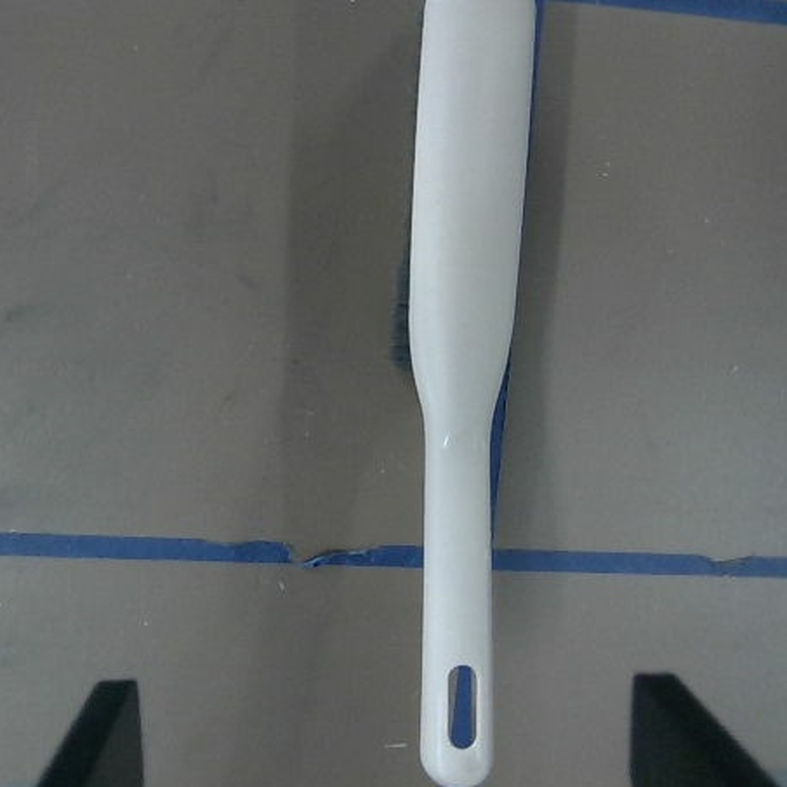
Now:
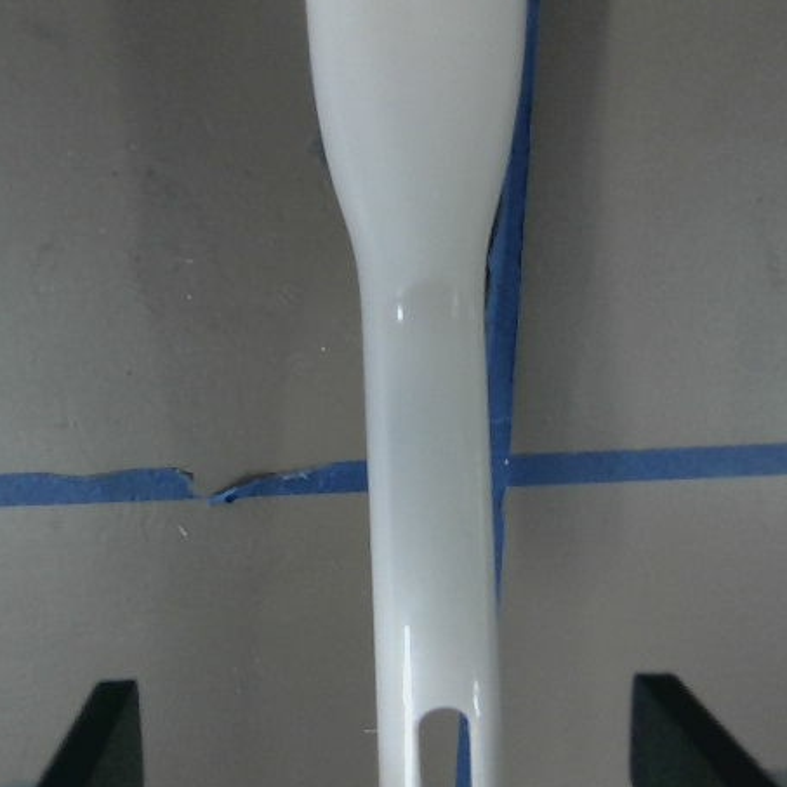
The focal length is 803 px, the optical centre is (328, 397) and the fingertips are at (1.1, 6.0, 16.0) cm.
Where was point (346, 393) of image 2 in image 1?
[394, 500]
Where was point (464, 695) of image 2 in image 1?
[476, 664]
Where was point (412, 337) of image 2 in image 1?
[454, 461]
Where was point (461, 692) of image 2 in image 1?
[474, 660]
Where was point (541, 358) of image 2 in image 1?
[513, 488]
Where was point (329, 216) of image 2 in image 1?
[393, 393]
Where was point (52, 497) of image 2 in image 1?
[202, 556]
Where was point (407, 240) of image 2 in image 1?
[454, 408]
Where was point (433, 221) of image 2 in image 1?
[468, 400]
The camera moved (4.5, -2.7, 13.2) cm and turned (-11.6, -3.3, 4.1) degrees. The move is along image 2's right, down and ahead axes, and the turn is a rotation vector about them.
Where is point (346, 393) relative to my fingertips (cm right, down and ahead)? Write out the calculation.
Same point in image 1: (394, 500)
Lens distortion: small
With the camera's turn undone = (394, 500) rotated by (11.6, 3.3, -4.1) degrees = (442, 330)
Parallax in x = 442 - 346 = 96 px
Pixels from centre = 442 - 328 = 114 px
Depth = (focal length * move right - pixels from centre * move ahead) / parallax = (803 * 4.5 - 114 * 13.2) / 96 = (3613.5 - 1504.8) / 96 = 2108.7 / 96 = 22.0 cm
Right of the camera = (x - centre x) * depth / focal length = (346 - 328) * 22.0 / 803 = 0.5 cm
Down from the camera = (y - centre y) * depth / focal length = (393 - 397) * 22.0 / 803 = -0.1 cm
From the fingertips = (right, down, depth) - fingertips = (0.5, -0.1, 22.0) - (1.1, 6.0, 16.0) = (-0.6, -6.1, 6.0) cm
Between the fingers? no
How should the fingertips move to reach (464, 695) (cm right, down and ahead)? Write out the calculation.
Same point in image 1: (476, 664)
Lens distortion: small
With the camera's turn undone = (476, 664) rotated by (11.6, 3.3, -4.1) degrees = (529, 483)
Parallax in y = 483 - 695 = -212 px
Pixels from centre = 483 - 397 = 86 px
Depth = (focal length * move down - pixels from centre * move ahead) / parallax = (803 * (-2.7) - 86 * 13.2) / (-212) = (-2168.1 - 1135.2) / (-212) = -3303.3 / (-212) = 15.6 cm
Right of the camera = (x - centre x) * depth / focal length = (464 - 328) * 15.6 / 803 = 2.6 cm
Down from the camera = (y - centre y) * depth / focal length = (695 - 397) * 15.6 / 803 = 5.8 cm
From the fingertips = (right, down, depth) - fingertips = (2.6, 5.8, 15.6) - (1.1, 6.0, 16.0) = (1.5, -0.2, -0.4) cm
Between the fingers? yes
